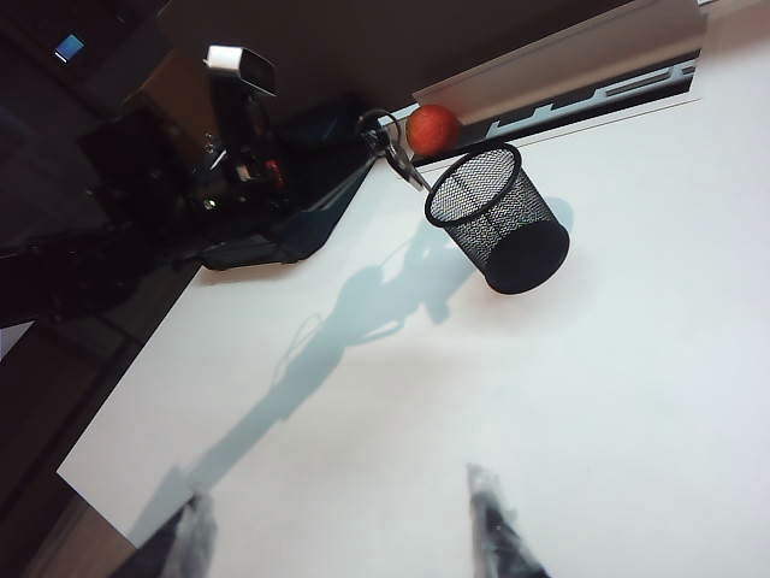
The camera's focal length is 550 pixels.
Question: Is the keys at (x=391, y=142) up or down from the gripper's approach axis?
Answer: Down

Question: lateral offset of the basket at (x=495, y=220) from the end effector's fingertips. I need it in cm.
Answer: Right: 8.4 cm

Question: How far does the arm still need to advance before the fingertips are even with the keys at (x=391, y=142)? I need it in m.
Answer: Approx. 0.344 m

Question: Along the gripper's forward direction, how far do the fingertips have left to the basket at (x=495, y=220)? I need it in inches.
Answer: Approx. 13.2 in

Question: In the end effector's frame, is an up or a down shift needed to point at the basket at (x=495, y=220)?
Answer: Down

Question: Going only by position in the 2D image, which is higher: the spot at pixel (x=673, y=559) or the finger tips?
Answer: The finger tips

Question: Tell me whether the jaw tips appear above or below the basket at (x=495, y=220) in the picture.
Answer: Below

